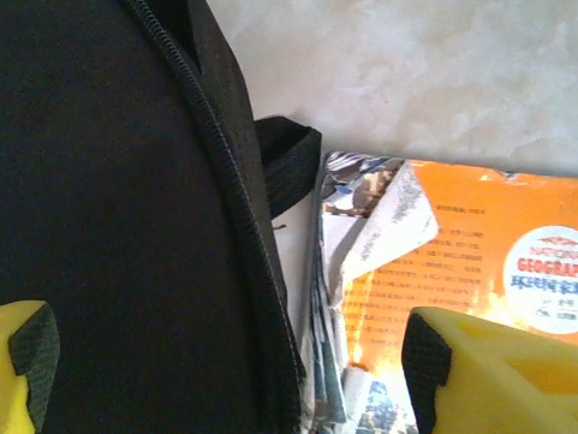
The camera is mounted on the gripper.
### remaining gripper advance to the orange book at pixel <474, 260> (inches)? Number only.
4.5

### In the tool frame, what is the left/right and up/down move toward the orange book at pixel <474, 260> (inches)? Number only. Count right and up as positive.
+4.7, -2.9

